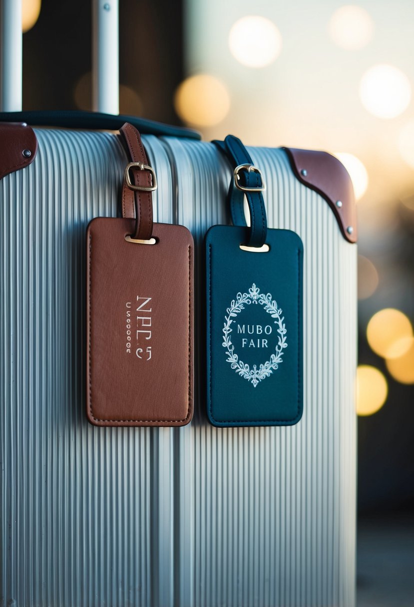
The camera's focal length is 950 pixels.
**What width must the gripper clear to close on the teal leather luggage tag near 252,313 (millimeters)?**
Roughly 52 millimeters.

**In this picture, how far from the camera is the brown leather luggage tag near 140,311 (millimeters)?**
That's 511 millimeters.

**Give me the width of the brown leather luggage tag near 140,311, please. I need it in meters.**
I'd estimate 0.056 meters.

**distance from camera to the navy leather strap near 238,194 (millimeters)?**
Estimated at 543 millimeters.

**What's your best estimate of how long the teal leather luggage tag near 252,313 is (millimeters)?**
162 millimeters, roughly.

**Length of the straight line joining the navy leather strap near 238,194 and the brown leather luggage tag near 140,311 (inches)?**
I'd say 3.6 inches.

